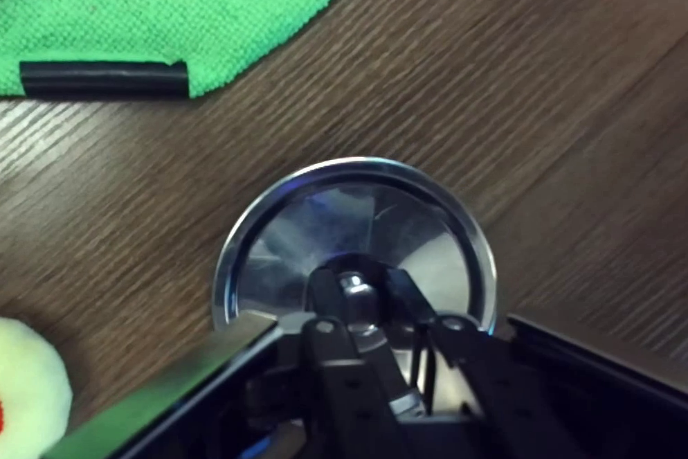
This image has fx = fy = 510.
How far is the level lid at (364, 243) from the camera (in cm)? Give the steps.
Actual size ≈ 9.5 cm
Endpoints: (225, 242), (489, 245)
Size in the image = √((489 − 225)² + (245 − 242)²) = 264 px
Depth = focal length × actual size / size in the image = 510 × 9.5 / 264 = 18.4 cm
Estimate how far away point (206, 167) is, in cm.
17.2
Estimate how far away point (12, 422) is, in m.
0.15
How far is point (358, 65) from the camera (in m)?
0.17
